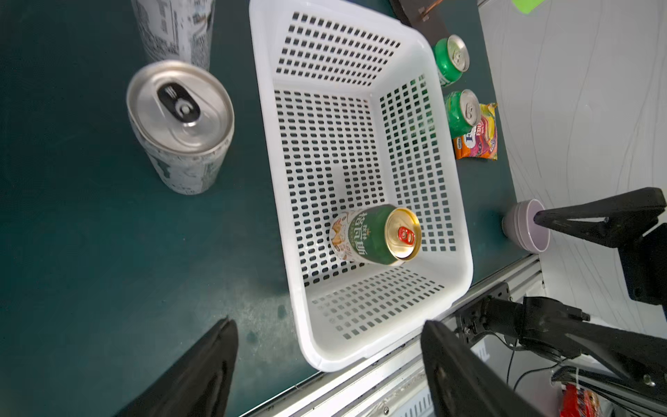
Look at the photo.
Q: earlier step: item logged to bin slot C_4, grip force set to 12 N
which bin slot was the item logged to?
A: C_4
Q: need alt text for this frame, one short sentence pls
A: A robot gripper hovers over a dark table with drink cans and a white basket.
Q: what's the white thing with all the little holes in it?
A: a plastic basket
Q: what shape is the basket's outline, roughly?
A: rectangle with rounded corners
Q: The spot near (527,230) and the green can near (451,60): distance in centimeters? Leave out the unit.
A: 40.5
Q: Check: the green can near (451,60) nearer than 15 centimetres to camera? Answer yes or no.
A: no
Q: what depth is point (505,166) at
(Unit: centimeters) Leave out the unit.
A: 62.2
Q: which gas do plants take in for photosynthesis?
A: carbon dioxide
